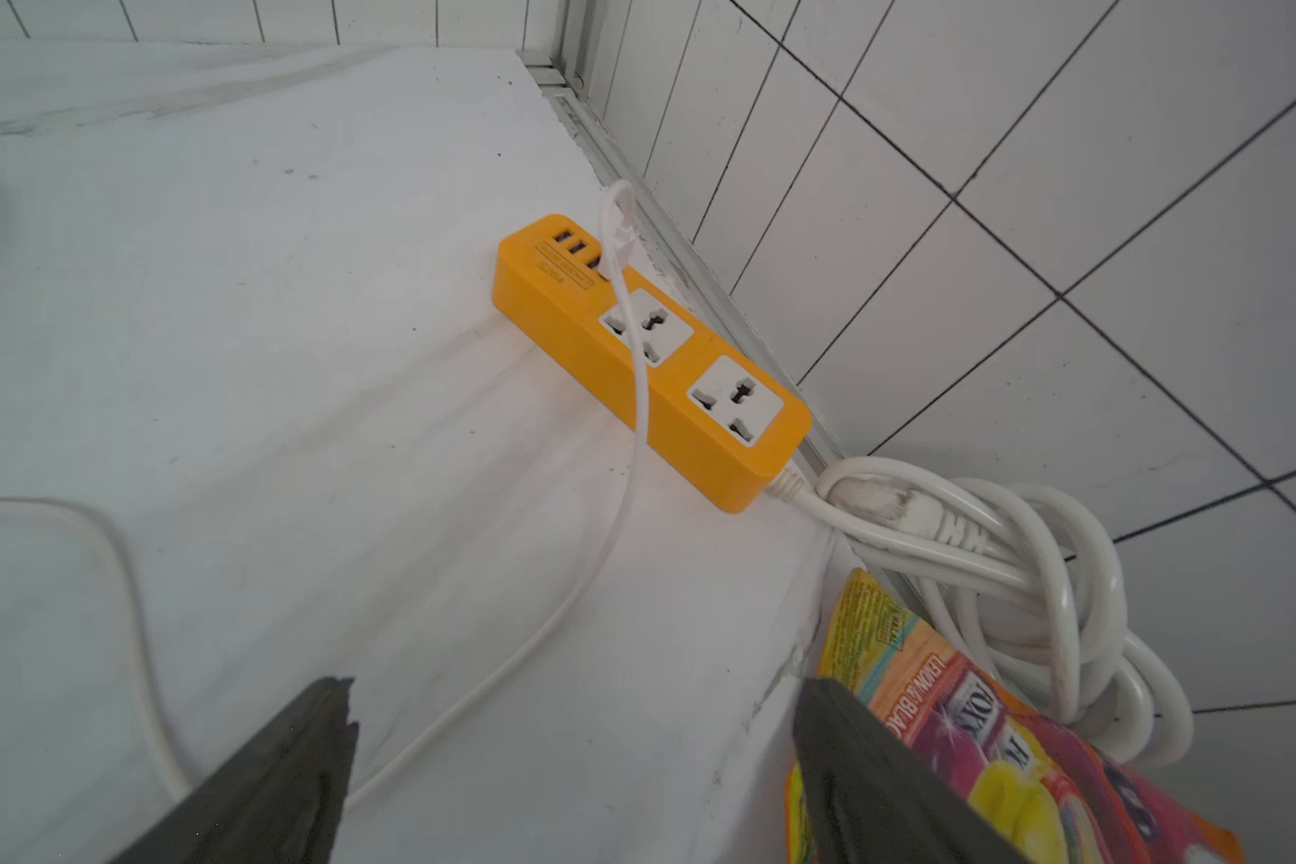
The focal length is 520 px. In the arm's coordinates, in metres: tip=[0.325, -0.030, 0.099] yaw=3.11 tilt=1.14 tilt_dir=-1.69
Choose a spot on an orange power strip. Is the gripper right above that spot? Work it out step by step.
Orange power strip: pixel (728, 425)
Where the gripper would land: (527, 765)
Gap right in the image ≈ 0.073 m
Gap up in the image ≈ 0.110 m
Image right, in the arm's axes = (cos(yaw), sin(yaw)) = (cos(3.11), sin(3.11)) = (-1.000, 0.032)
Image up, in the arm's axes = (-sin(yaw), cos(yaw)) = (-0.032, -1.000)
Move = gap right · image right + gap up · image up = 0.073 · (-1.000, 0.032) + 0.110 · (-0.032, -1.000) = (-0.077, -0.108) m
New position = tip + move = (0.325, -0.030) + (-0.077, -0.108) = (0.248, -0.138) m
Length of the move = √((-0.077)² + (-0.108)²) = 0.133 m
Lined up (within 0.02 m)? 0.133 ≥ 0.02, so no
